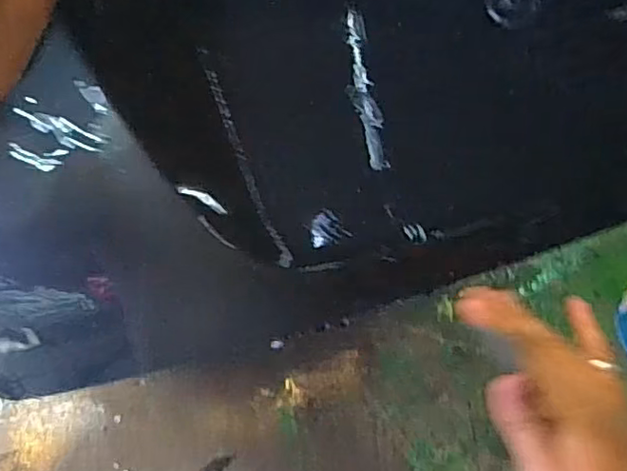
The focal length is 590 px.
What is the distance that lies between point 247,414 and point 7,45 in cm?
130.8

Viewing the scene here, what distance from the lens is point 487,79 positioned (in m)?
0.433

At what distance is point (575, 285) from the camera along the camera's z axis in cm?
173.3

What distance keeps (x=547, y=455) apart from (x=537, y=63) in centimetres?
26.6

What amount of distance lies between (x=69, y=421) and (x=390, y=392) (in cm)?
78.7

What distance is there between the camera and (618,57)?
1.515 ft

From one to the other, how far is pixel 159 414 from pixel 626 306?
3.975ft

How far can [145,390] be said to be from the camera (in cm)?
145.2

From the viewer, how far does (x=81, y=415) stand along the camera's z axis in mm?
1422

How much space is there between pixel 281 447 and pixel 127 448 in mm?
363

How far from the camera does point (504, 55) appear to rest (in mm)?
425

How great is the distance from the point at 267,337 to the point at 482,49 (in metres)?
1.192

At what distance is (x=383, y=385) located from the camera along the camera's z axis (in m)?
1.522

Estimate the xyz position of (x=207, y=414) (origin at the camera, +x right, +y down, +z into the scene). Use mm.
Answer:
(-260, 423, 1425)

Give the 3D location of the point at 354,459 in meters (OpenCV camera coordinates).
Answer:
(0.091, 0.527, 1.450)

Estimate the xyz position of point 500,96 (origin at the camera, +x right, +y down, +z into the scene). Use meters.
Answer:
(0.138, -0.105, 0.444)

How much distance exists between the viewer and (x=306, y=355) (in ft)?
5.035

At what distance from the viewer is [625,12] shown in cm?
44.6
